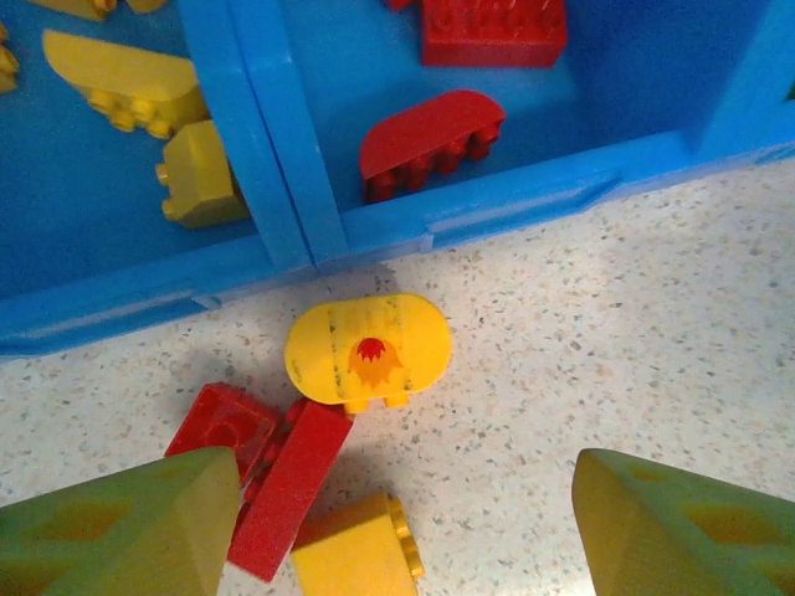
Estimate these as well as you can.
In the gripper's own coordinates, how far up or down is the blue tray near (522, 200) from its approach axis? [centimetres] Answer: 2.7 up
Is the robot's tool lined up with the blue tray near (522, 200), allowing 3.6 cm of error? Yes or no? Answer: no
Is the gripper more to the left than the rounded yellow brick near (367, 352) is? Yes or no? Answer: no
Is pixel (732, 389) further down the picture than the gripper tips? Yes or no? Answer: no
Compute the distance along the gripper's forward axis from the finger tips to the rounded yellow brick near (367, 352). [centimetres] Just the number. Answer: 8.5
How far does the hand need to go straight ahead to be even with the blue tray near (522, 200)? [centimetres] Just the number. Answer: 9.8
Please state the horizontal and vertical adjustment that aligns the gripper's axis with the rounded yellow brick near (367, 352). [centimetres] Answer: 1.4 to the left, 2.8 down
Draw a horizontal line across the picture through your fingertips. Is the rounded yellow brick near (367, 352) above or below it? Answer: above
